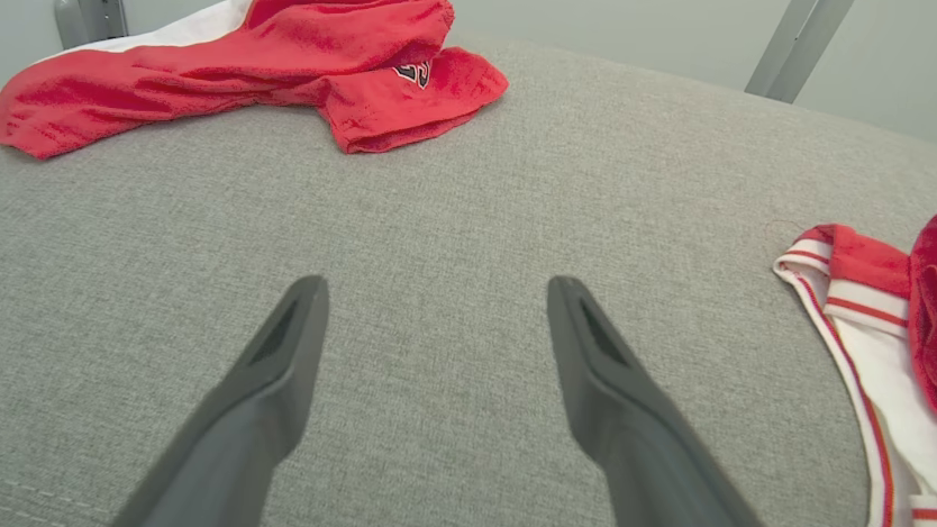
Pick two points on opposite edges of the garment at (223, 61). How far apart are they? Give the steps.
Physical size ≈ 27.5 cm
Endpoints: (34, 65), (480, 56)
Apparent size = √((480 − 34)² + (65 − 56)²) = 446 px
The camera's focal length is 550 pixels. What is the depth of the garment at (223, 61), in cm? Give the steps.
Distance = focal length × physical size / apparent size = 550 × 27.5 / 446 = 33.9 cm
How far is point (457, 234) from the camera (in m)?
0.258
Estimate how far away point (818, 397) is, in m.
0.218
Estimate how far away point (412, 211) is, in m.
0.266
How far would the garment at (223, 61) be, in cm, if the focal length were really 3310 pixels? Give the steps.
Distance = focal length × physical size / apparent size = 3310 × 27.5 / 446 = 204.1 cm
